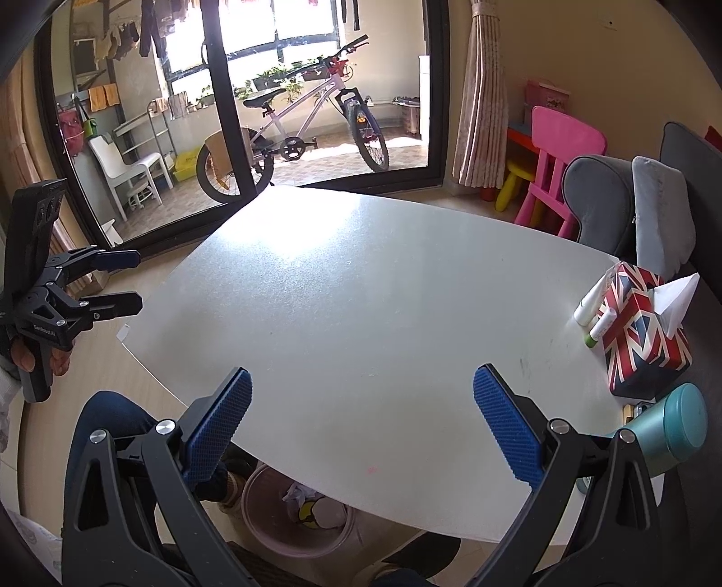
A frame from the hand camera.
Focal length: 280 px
Operator: How far away does point (344, 495) sit from the point where this was shot? Report lengths in cm. No need to be exact.
Robot: approx. 21 centimeters
Operator: Tell me the distance from the camera to point (243, 453). Report lengths in cm. No need to be exact.
Robot: approx. 58 centimeters
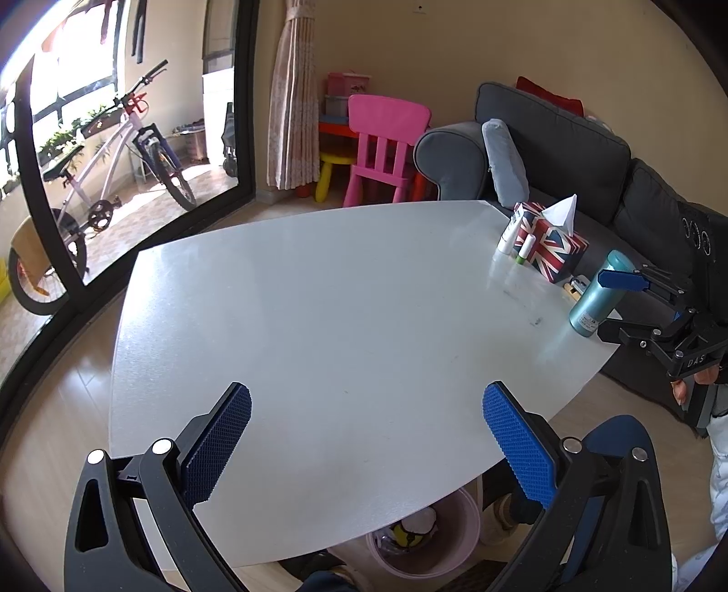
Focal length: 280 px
Operator: How far away does point (183, 326) sit from the point where this was shot? Report lengths in cm. No need to be exact.
Robot: approx. 32 centimeters
Operator: Tell me the distance from the camera to point (411, 339). Report lengths in cm. No need to be exact.
Robot: approx. 36 centimeters
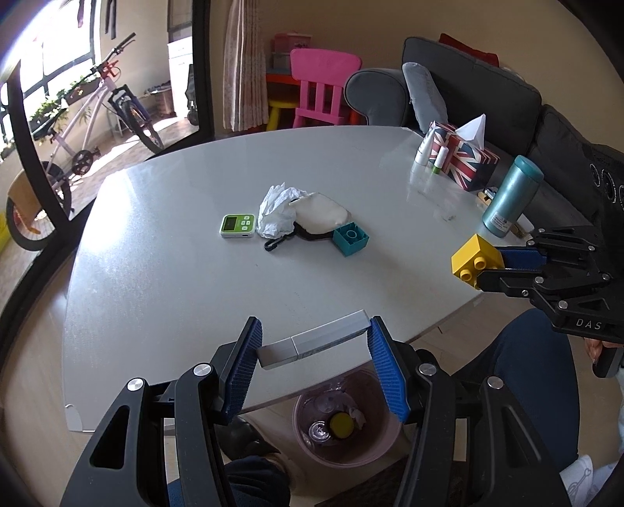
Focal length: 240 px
Operator: How far away does point (292, 458) sit from the point where this was shot? Report lengths in cm. No need to be exact.
Robot: approx. 47 centimeters
Operator: Tell me the distance from the camera to point (386, 442). Report lengths in cm. No need to be exact.
Robot: approx. 36 centimeters
